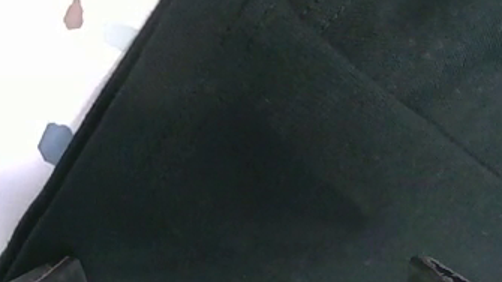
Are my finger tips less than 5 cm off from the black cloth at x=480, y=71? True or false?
false

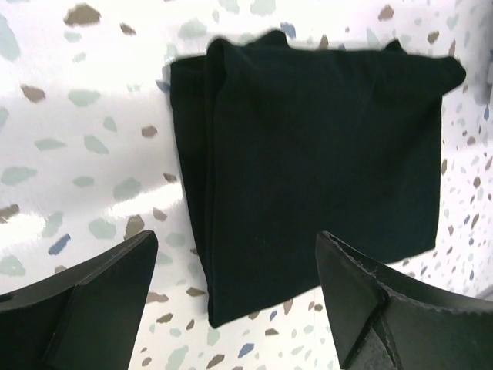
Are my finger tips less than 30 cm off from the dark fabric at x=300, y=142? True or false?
true

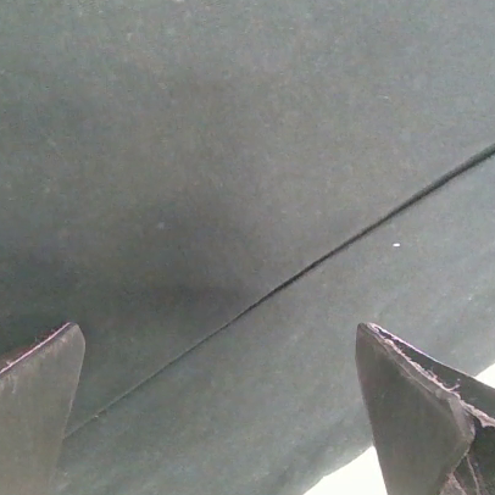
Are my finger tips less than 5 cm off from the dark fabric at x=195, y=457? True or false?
false

